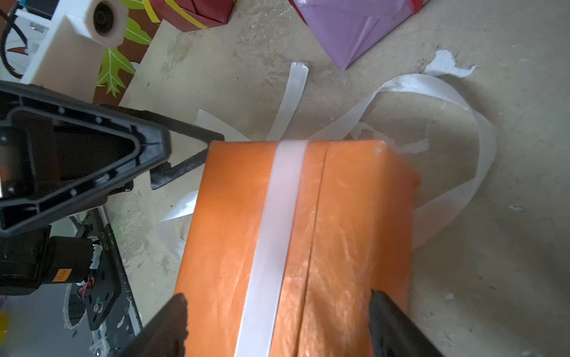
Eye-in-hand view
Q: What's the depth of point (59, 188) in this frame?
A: That's 12.3 cm.
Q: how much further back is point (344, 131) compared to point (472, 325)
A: Close to 7.0 cm.
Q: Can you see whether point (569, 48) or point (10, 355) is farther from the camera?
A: Point (10, 355), by depth.
